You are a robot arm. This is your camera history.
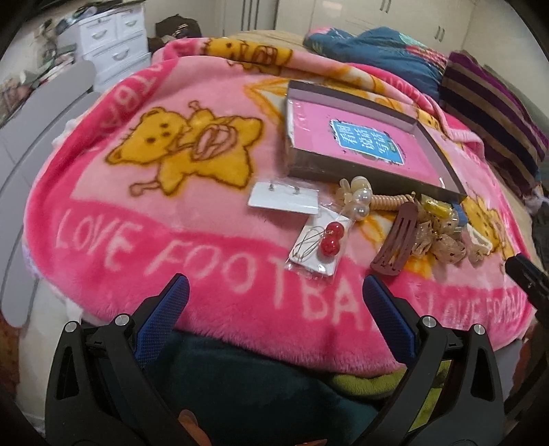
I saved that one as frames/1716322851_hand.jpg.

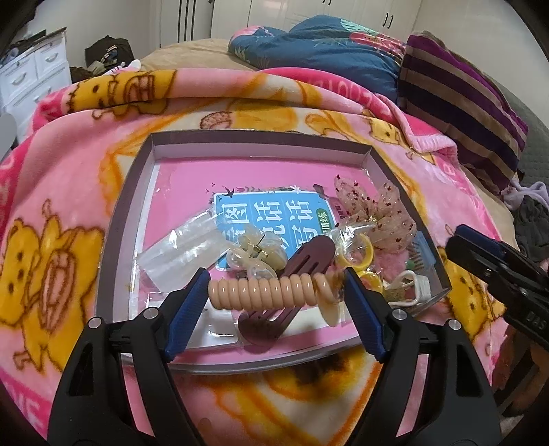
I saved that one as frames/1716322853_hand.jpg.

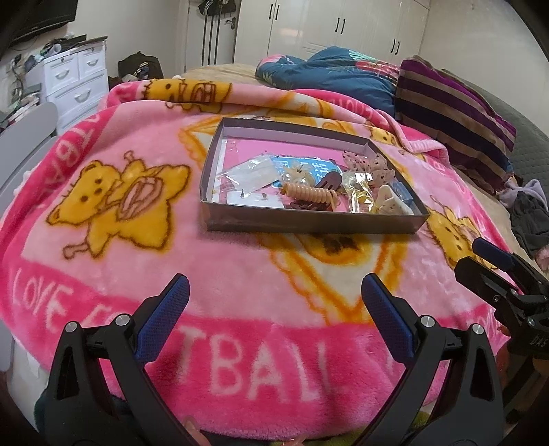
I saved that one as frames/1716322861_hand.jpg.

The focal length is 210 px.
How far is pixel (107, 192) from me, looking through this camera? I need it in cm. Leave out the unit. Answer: 22.1
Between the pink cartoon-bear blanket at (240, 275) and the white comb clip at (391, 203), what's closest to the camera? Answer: pink cartoon-bear blanket
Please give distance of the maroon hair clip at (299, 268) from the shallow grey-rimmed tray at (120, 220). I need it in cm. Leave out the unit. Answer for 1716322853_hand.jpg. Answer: 15.4
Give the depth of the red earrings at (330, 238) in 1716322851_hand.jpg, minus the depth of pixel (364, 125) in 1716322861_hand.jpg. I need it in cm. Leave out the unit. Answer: -32.9
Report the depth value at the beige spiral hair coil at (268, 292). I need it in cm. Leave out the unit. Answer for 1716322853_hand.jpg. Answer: 9.9
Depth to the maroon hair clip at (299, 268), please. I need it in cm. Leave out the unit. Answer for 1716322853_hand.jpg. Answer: 16.7
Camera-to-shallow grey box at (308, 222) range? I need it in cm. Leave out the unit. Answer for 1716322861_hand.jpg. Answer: 21.6
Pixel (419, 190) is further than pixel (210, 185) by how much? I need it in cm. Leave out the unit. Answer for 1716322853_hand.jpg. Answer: 8.0
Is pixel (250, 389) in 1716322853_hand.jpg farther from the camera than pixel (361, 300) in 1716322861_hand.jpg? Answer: no
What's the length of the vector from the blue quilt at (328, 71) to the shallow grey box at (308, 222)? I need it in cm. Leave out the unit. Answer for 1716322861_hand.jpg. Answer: 64.8
